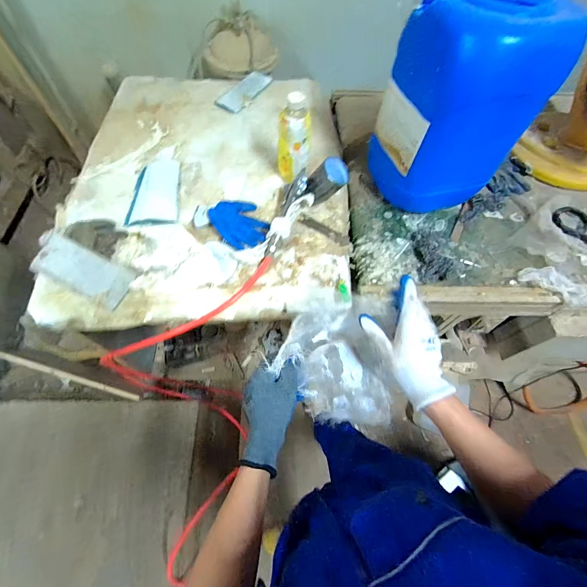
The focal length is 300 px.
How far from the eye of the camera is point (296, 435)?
130.2 cm

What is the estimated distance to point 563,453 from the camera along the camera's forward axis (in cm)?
139.6

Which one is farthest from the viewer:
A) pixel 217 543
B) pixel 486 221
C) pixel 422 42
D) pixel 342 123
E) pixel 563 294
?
pixel 342 123

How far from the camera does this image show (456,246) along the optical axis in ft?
2.630

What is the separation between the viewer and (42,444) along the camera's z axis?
112.9 cm

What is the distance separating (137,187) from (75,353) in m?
1.156

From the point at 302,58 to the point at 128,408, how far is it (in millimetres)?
1899

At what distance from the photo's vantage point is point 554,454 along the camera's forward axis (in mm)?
1399

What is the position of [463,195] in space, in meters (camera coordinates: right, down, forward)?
(0.460, -0.268, 0.829)

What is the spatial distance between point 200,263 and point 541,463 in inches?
67.10

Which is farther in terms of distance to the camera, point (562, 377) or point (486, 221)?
point (562, 377)

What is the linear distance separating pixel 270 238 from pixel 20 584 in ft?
4.336

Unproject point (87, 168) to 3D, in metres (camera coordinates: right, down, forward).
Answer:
(-0.613, -0.371, 0.871)

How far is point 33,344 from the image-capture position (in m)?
1.467

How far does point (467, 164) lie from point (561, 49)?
0.803 feet

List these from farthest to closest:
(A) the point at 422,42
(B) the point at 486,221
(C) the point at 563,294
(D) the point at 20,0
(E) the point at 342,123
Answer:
1. (D) the point at 20,0
2. (E) the point at 342,123
3. (B) the point at 486,221
4. (C) the point at 563,294
5. (A) the point at 422,42

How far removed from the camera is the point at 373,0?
1.303m

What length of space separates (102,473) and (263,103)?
145.9cm

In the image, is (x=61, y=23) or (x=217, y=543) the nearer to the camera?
(x=217, y=543)

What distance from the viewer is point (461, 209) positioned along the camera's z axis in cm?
85.9

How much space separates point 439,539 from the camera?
0.764ft

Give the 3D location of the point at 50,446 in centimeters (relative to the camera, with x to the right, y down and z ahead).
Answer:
(-91.3, 57.2, 113.0)
